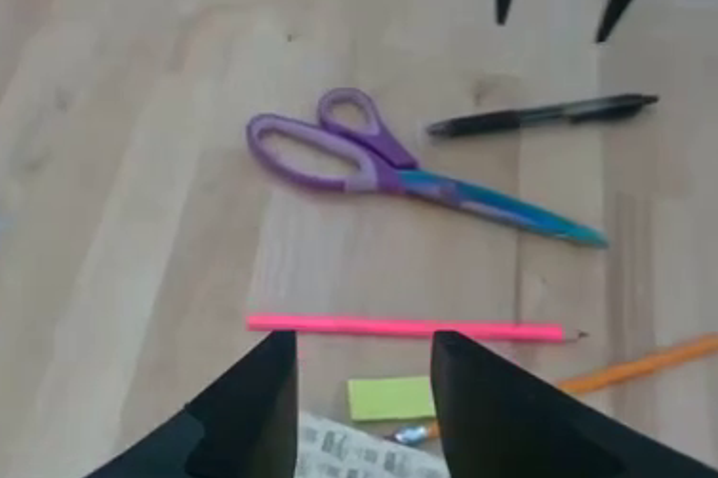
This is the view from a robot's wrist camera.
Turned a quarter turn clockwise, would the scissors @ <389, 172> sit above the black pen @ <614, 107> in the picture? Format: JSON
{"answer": "yes"}

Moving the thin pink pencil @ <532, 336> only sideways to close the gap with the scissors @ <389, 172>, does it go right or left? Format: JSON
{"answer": "left"}

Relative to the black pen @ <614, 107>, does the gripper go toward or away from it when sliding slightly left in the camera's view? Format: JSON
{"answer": "away from"}

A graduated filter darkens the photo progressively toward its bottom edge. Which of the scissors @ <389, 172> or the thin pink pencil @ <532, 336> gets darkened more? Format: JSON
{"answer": "the thin pink pencil"}

